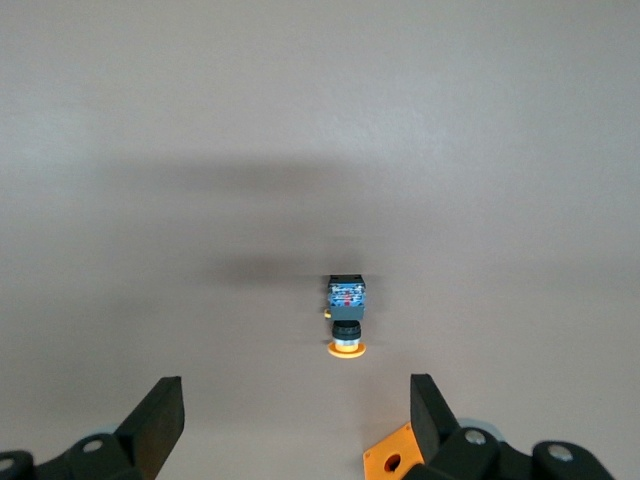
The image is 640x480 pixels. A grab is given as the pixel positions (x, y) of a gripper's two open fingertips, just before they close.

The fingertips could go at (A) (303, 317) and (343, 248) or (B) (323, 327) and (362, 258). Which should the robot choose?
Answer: B

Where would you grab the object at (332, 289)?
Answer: [[319, 294], [373, 295]]

